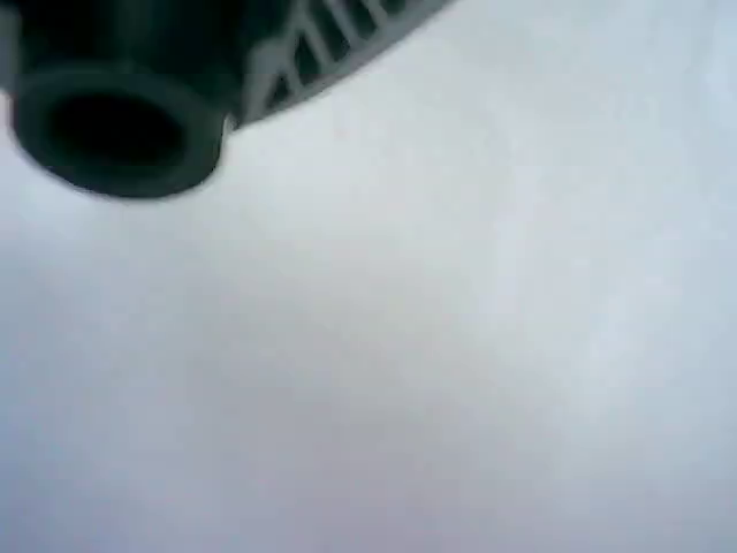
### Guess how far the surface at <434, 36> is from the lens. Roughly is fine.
I'd say 13cm.

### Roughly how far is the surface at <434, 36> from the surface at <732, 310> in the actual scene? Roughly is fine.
12cm or so.

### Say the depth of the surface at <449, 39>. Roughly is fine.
13cm from the camera.

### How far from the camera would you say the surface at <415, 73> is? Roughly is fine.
Depth: 14cm.

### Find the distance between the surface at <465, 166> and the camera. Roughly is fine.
About 15cm from the camera.

